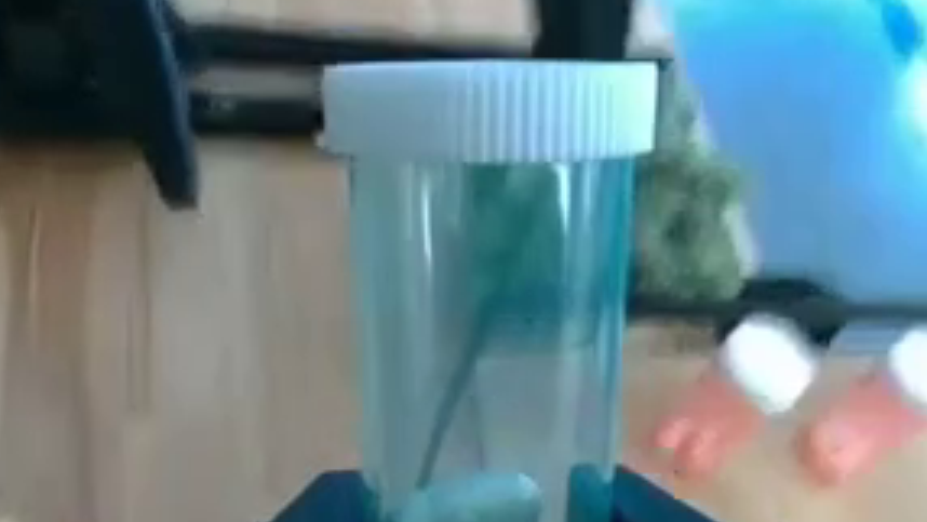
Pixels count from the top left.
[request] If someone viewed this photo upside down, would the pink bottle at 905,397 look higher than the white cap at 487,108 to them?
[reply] yes
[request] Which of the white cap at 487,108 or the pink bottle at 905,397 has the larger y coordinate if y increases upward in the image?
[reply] the white cap
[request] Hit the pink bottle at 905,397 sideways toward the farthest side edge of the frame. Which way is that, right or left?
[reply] left
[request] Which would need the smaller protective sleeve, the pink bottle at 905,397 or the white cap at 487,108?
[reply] the white cap
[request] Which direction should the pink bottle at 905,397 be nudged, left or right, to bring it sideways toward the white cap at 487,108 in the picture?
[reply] left
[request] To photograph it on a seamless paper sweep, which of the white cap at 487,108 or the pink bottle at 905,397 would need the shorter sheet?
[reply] the white cap
